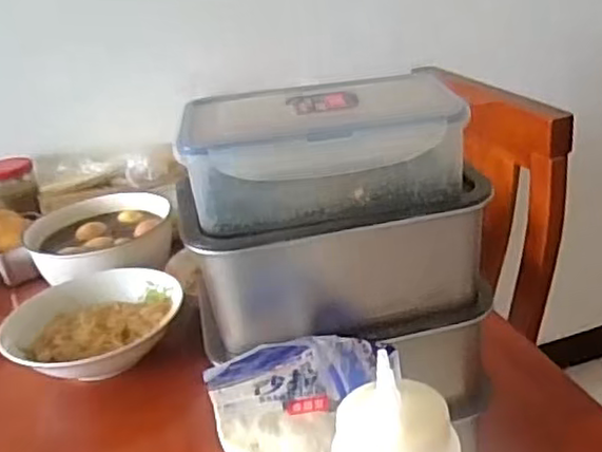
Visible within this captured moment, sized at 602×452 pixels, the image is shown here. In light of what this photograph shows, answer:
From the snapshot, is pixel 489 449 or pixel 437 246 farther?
pixel 489 449

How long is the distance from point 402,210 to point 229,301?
135 millimetres

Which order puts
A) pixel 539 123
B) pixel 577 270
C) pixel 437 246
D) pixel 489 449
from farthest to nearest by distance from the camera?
pixel 577 270, pixel 539 123, pixel 489 449, pixel 437 246

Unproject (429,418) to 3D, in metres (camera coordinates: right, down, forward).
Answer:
(0.063, 0.094, 0.332)

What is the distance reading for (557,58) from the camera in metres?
2.026

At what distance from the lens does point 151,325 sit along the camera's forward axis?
0.804 metres

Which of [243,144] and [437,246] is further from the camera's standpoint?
[437,246]

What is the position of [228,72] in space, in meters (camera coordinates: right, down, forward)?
(-0.160, -0.349, 1.622)

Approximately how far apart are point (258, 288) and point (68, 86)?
4.015 ft

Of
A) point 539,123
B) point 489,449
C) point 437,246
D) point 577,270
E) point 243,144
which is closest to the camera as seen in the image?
point 243,144

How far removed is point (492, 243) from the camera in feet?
3.561

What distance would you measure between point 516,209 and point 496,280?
120 mm

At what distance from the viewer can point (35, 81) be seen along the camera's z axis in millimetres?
1552

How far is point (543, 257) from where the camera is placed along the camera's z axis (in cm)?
97.6

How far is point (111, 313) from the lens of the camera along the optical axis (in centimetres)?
83.9

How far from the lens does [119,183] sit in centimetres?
125.9

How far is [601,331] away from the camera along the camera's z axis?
6.363ft

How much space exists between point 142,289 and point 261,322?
1.423ft

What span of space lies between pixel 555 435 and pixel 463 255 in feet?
0.708

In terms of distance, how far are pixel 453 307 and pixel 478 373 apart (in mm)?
79

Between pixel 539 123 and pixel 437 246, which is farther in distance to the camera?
pixel 539 123

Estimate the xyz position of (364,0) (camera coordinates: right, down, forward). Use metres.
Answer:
(0.161, -0.552, 1.715)

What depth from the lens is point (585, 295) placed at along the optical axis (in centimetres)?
198.5
